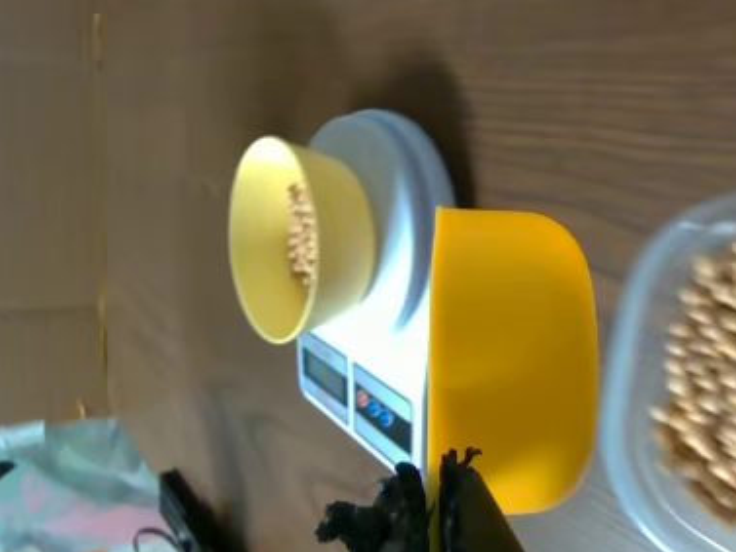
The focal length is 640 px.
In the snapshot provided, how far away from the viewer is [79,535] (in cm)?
119.1

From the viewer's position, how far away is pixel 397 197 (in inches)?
13.59

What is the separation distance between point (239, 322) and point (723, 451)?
1.656 feet

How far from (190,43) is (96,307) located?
22.82 inches

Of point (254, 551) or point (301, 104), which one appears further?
point (254, 551)

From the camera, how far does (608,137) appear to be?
278mm

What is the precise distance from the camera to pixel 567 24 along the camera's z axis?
0.292 m

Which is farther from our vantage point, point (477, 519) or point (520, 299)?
point (520, 299)

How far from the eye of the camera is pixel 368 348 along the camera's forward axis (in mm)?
408

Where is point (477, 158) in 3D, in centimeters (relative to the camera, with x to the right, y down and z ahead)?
(6.0, -6.4, 34.6)

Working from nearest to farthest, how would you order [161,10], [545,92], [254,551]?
1. [545,92]
2. [254,551]
3. [161,10]

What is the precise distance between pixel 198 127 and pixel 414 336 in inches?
17.01

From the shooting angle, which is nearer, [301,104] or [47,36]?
[301,104]

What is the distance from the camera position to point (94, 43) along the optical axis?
1019 mm

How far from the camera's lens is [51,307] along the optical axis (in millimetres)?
1067

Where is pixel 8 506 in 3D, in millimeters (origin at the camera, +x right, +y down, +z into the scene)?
(-610, 394, 1106)

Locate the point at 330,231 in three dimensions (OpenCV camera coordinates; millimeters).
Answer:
(-19, -23, 334)

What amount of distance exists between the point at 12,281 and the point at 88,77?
1.118 ft

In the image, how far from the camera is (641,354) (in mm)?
196

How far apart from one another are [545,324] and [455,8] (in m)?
0.287

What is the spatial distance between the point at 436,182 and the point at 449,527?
28.5cm

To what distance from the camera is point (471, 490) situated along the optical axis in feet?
0.265

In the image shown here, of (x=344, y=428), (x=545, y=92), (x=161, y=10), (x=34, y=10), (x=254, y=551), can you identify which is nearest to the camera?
(x=545, y=92)
